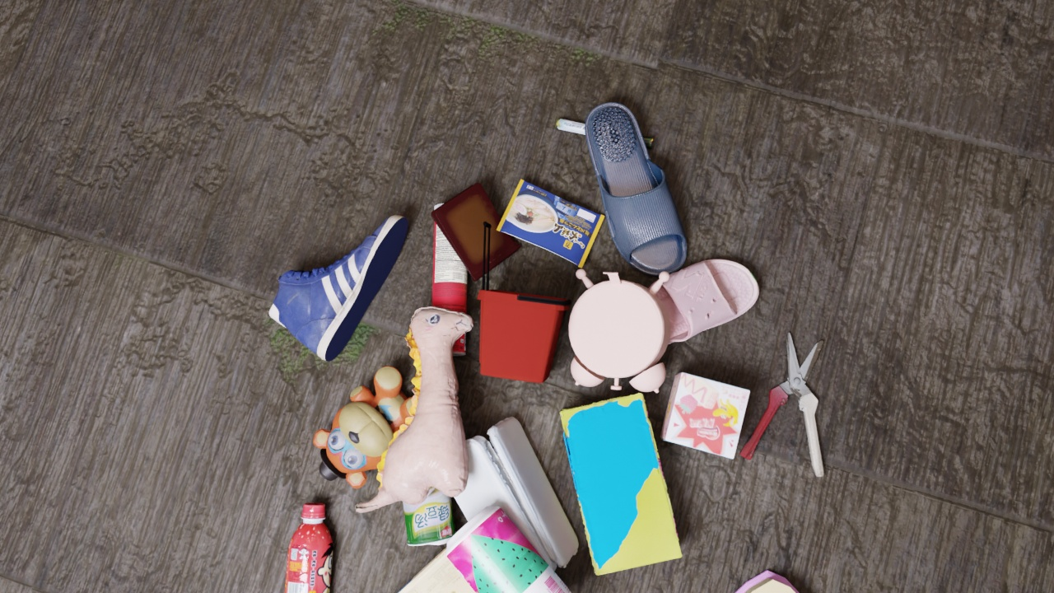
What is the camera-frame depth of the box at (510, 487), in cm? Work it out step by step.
Edge pixels: (493, 425), (564, 567)
True size across the view ~ 21.3 cm
Apparent size = sqrt((564 - 493)**2 + (567 - 425)**2) = 159 px
Focal length ~ 760 px
Depth = focal length * true size / apparent size = 760 * 21.3 / 159 = 101.8 cm
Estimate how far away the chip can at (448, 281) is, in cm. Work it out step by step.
Edge pixels: (434, 223), (464, 355)
True size across the view ~ 19.3 cm
Apparent size = sqrt((464 - 434)**2 + (355 - 223)**2) = 135 px
Depth = focal length * true size / apparent size = 760 * 19.3 / 135 = 108.7 cm
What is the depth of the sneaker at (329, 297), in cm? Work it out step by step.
Edge pixels: (401, 215), (317, 356)
True size across the view ~ 23.7 cm
Apparent size = sqrt((401 - 317)**2 + (356 - 215)**2) = 164 px
Depth = focal length * true size / apparent size = 760 * 23.7 / 164 = 109.8 cm
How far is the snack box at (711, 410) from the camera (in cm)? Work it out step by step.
Edge pixels: (667, 404), (743, 423)
True size across the view ~ 10.5 cm
Apparent size = sqrt((743 - 667)**2 + (423 - 404)**2) = 78 px
Depth = focal length * true size / apparent size = 760 * 10.5 / 78 = 102.3 cm
